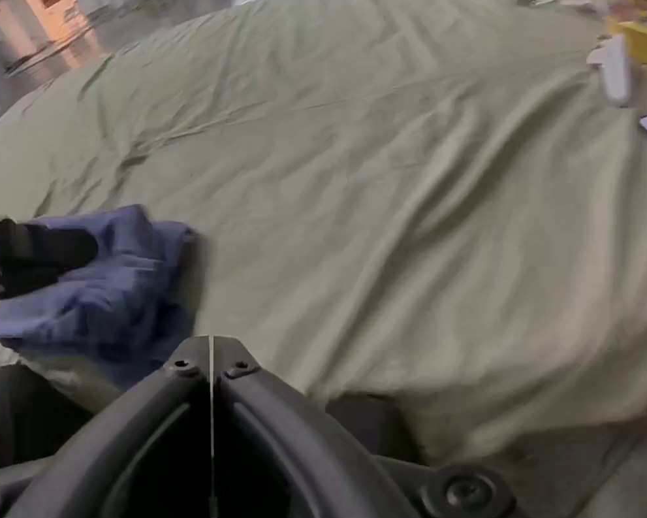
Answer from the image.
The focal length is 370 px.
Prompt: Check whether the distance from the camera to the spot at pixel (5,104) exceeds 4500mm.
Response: nope

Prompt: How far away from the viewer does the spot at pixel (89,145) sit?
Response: 54.2cm

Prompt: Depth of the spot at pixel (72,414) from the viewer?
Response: 28.4cm

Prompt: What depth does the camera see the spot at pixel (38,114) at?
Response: 77.7cm

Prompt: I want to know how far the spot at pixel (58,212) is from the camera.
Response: 43.4cm

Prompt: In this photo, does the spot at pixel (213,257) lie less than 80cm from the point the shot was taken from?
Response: yep

